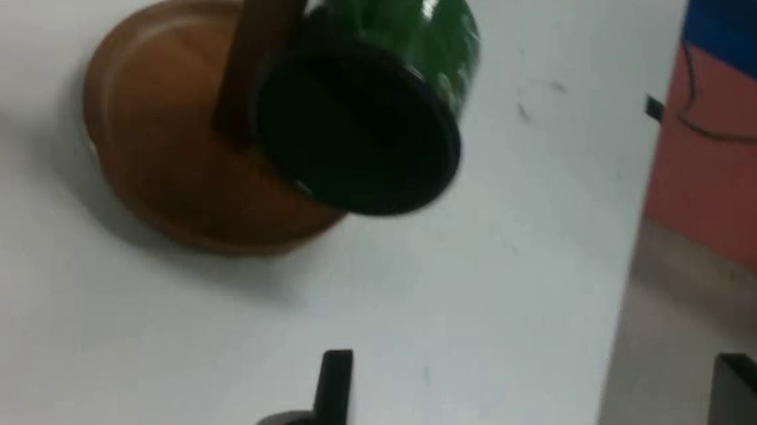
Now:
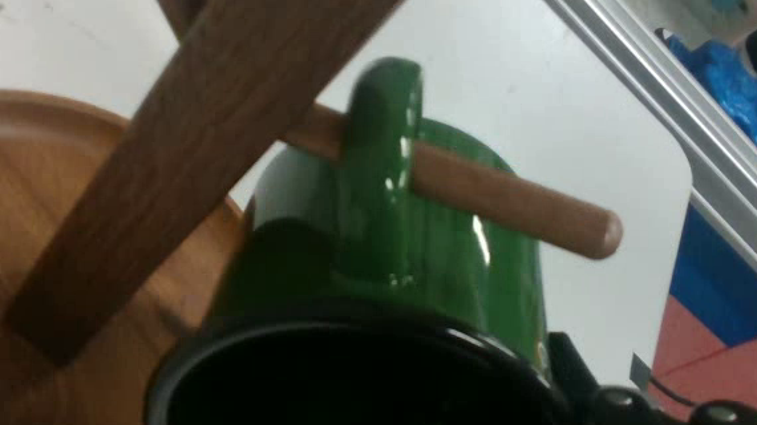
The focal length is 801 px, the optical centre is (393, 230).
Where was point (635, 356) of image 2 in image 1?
[649, 97]
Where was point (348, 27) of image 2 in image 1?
out of view
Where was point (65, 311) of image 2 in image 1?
[244, 103]
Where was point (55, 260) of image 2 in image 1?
[232, 71]
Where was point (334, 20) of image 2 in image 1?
out of view
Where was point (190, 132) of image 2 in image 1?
out of view
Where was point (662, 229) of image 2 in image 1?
out of view
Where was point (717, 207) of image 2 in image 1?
out of view
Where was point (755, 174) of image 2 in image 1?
out of view
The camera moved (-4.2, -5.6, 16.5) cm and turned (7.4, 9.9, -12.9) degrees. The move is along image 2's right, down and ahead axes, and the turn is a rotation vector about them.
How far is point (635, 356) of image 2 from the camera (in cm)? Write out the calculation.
Same point in image 1: (649, 97)
Lens distortion: small
Without the rotation = (649, 97) rotated by (-7.4, -9.9, 12.9) degrees = (513, 246)
Shift in x = 513 - 635 = -122 px
Pixels from centre = 513 - 393 = 120 px
Depth = (focal length × move right - pixels from centre × move ahead) / shift = (801 × (-4.2) - 120 × 16.5) / (-122) = (-3364.2 - 1980) / (-122) = -5344.2 / (-122) = 43.8 cm
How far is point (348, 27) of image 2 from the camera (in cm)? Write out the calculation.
Same point in image 1: out of view, so can't triangulate
Depth ≈ 12.6 cm
